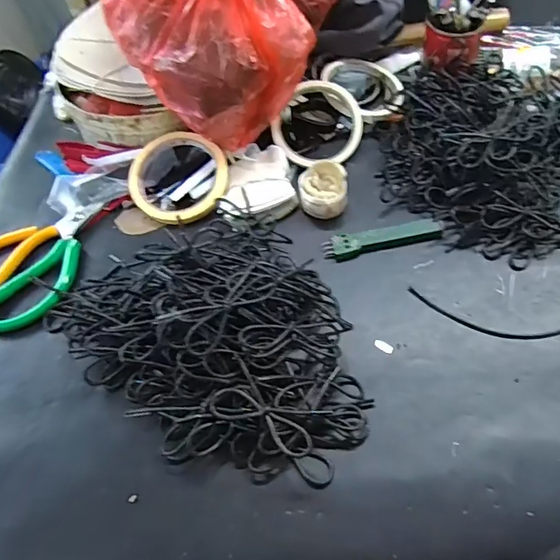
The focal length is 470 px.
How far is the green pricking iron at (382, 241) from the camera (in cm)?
42.2
